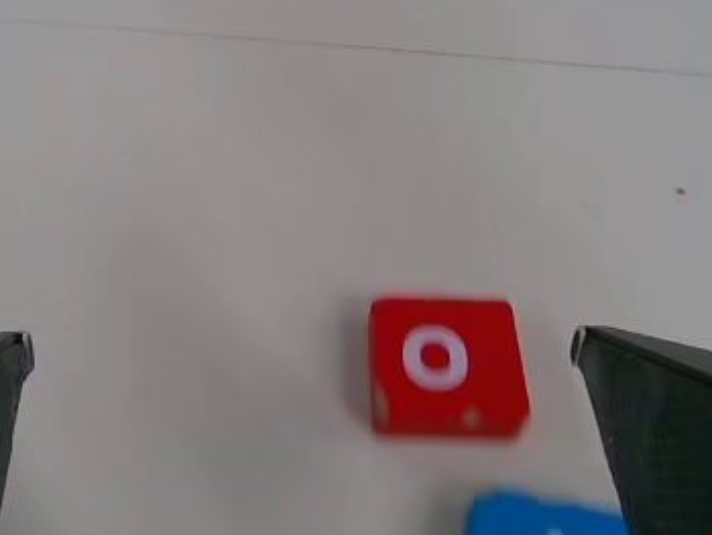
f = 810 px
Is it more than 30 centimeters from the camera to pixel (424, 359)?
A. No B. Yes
A
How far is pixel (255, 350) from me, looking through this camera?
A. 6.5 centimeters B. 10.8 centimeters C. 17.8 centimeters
C
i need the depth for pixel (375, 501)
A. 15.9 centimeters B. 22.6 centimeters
A
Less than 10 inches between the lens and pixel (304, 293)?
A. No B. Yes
B
